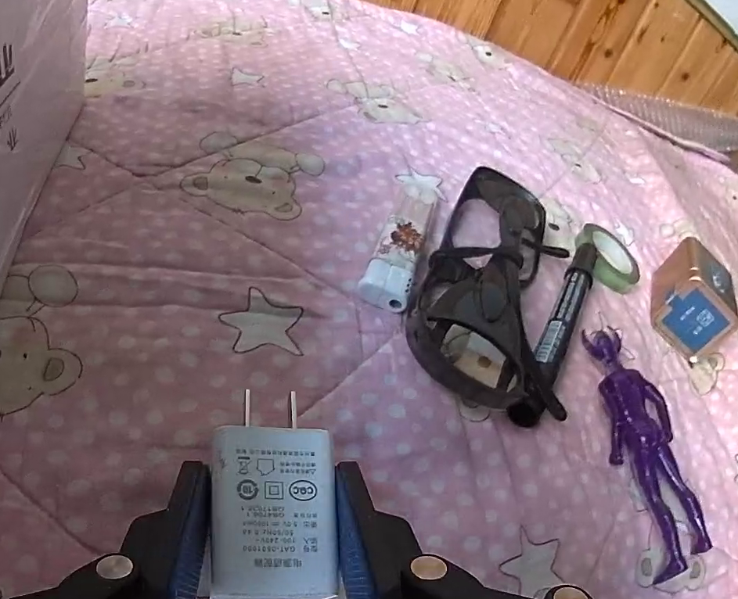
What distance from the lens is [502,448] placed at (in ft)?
0.538

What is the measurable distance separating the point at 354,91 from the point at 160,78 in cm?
12.3

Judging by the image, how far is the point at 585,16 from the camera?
482mm

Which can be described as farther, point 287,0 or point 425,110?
point 287,0

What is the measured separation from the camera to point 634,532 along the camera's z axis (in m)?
0.163

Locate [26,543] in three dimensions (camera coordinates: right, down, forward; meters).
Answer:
(-0.086, 0.062, 0.089)

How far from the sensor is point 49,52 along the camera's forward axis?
0.435ft

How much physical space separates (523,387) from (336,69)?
0.254 meters

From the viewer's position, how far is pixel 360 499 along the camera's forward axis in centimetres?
10.0

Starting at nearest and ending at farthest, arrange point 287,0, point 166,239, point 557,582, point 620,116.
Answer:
point 557,582 < point 166,239 < point 287,0 < point 620,116

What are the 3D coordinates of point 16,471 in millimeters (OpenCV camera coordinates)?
(-94, 46, 100)

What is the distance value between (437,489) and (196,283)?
0.351 feet

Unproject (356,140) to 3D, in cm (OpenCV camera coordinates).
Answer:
(-0.4, -8.7, 25.7)

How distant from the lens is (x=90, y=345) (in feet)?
0.433

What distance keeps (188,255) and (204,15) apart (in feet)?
0.905

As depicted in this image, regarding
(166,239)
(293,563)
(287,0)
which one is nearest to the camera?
(293,563)

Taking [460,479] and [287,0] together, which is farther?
[287,0]

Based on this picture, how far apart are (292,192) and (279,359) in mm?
87

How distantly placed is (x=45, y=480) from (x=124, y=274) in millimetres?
77

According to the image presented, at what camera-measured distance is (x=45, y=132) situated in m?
0.150

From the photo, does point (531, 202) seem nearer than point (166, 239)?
No

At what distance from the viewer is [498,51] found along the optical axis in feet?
1.576

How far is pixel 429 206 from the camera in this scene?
23.4 centimetres
